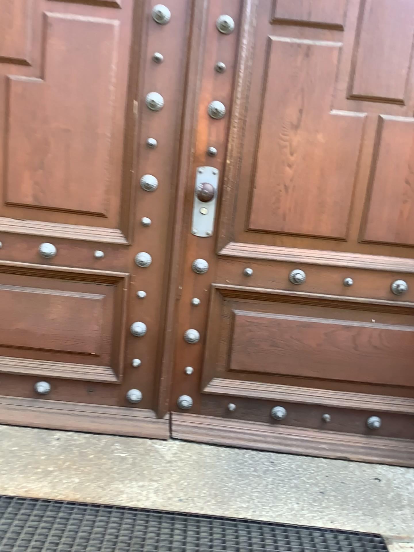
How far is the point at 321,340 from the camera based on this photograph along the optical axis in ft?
6.30

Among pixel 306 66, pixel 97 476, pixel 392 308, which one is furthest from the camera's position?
pixel 392 308

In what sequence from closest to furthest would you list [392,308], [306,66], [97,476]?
[97,476], [306,66], [392,308]

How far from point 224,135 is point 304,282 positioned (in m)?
0.67

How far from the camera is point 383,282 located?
1866mm

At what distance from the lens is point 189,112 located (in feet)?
5.84

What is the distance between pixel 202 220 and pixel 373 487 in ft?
3.97

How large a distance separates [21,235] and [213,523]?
129cm

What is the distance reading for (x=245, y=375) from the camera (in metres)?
1.96

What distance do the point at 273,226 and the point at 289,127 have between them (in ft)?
1.28

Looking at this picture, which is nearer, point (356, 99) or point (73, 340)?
point (356, 99)

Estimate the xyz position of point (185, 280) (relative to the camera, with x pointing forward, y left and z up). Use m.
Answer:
(1.87, 0.08, -0.04)

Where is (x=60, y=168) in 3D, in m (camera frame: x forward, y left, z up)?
(1.83, 0.58, 0.40)

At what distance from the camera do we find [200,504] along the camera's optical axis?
1.53m

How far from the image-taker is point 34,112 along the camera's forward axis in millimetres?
1794

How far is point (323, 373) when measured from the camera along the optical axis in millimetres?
1948

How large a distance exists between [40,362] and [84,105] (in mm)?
1071

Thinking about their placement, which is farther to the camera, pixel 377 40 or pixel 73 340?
pixel 73 340

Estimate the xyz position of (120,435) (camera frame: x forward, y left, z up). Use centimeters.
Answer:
(189, 35, -68)

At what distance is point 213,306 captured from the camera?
1.92 m

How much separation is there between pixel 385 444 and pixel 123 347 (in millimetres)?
1183

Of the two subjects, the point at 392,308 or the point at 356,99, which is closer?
the point at 356,99

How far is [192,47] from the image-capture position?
1.74 meters
